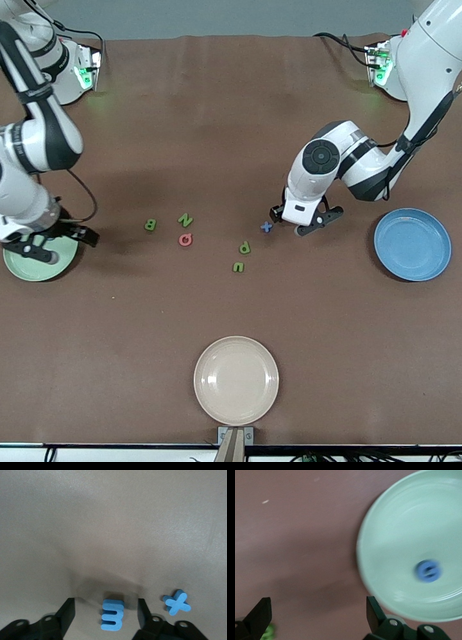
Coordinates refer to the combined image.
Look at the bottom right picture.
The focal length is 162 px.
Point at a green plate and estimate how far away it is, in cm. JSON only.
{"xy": [391, 536], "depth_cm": 22.2}
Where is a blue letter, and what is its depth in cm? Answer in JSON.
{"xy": [428, 571], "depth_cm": 22.2}
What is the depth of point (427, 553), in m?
0.222
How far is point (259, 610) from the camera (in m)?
0.125
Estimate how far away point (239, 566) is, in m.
0.252
